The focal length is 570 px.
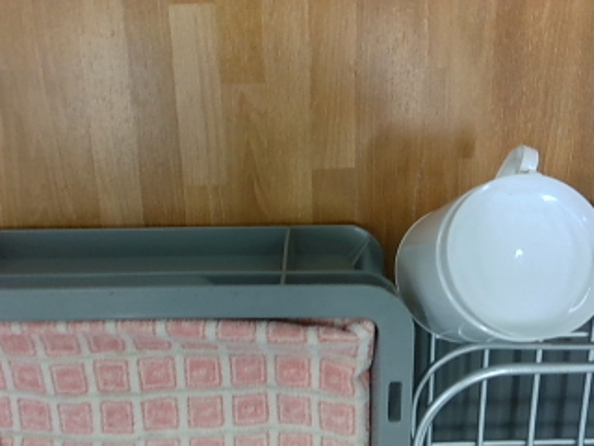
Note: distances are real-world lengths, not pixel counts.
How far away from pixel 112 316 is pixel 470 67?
24.2 cm

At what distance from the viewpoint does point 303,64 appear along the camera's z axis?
33.9 cm

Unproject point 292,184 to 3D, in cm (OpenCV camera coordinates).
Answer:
(-0.9, -2.3, 35.6)

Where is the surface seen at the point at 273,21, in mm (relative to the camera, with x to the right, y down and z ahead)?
(-19, -117, 334)

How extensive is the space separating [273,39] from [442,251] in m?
0.178

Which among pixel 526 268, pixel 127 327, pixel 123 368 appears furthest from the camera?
pixel 123 368

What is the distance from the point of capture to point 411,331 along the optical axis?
252mm

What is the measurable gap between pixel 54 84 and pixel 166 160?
79mm

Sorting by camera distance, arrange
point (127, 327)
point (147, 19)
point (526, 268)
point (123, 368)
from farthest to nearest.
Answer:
point (147, 19) → point (123, 368) → point (127, 327) → point (526, 268)

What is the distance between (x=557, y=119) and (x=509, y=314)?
17.1cm

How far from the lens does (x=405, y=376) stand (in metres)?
0.257

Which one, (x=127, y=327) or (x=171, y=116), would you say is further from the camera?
(x=171, y=116)

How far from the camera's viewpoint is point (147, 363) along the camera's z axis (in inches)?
11.00

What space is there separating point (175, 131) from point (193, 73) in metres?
0.036

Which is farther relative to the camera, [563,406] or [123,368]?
[563,406]

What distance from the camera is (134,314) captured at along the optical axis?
25.1 cm

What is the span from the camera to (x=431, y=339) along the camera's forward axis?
34.0 centimetres

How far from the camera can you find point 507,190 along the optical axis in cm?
22.9

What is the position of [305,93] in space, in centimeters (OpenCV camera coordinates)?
(-0.1, -7.7, 34.3)

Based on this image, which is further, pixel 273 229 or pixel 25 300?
pixel 273 229

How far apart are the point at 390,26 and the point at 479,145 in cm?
9.0

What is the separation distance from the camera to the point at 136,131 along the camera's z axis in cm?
34.9

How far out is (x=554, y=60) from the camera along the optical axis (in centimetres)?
33.8
